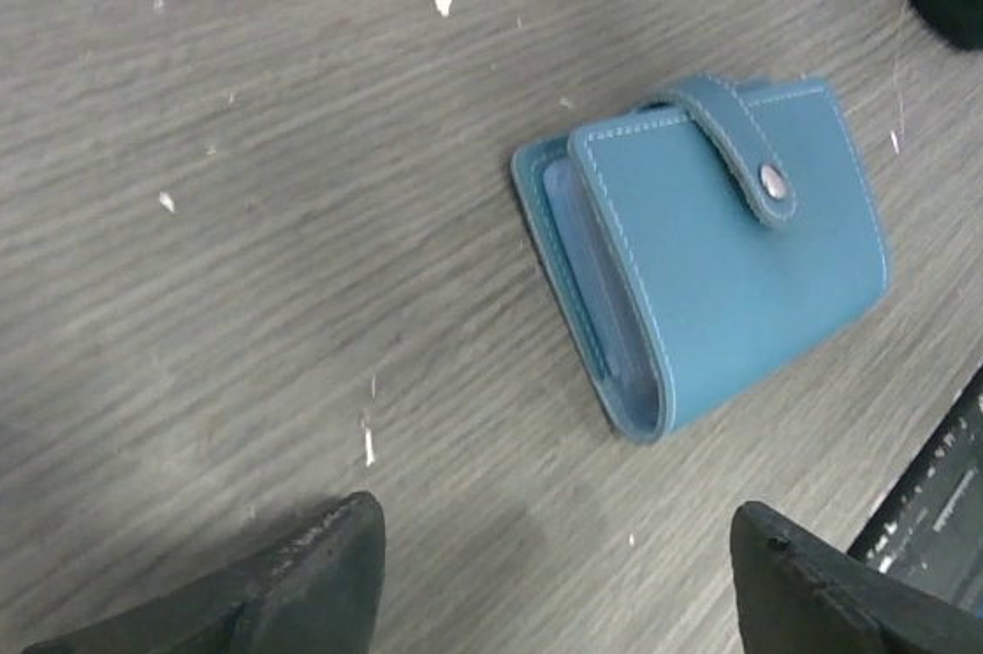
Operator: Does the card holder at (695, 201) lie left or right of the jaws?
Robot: right
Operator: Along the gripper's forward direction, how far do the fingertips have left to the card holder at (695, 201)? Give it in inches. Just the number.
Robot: 2.9
